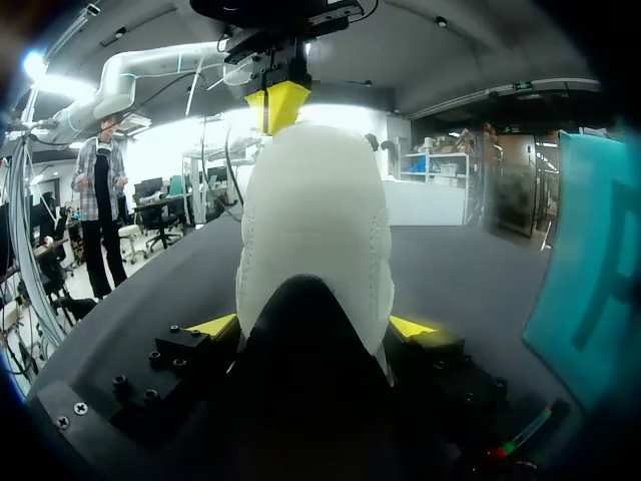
**Question:** How distant is the point at x=325, y=85 from the point at x=380, y=112 (feet)? Answer in JSON.
**Answer:** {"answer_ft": 4.9}

**Question:** the point at x=444, y=100 further from lens than the point at x=253, y=211
Answer in JSON.
**Answer:** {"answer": true}

**Question:** Depth reading at the point at x=447, y=303 (feet)? Answer in JSON.
**Answer:** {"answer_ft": 0.5}

